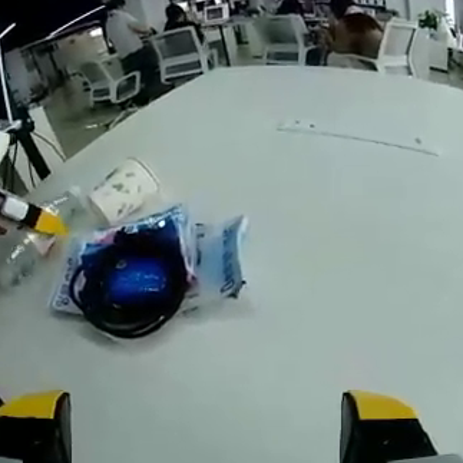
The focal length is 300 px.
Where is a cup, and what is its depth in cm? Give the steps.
Pixel: (131, 184)
Edge pixels: (98, 214), (148, 169)
Span in the image = √((148 − 98)² + (214 − 169)²) = 67 px
True span ≈ 8.4 cm
Depth = focal length × true span ÷ span in the image = 300 × 8.4 ÷ 67 = 37.6 cm
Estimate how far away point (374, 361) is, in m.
0.192
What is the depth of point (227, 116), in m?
0.582
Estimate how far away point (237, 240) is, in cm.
27.4
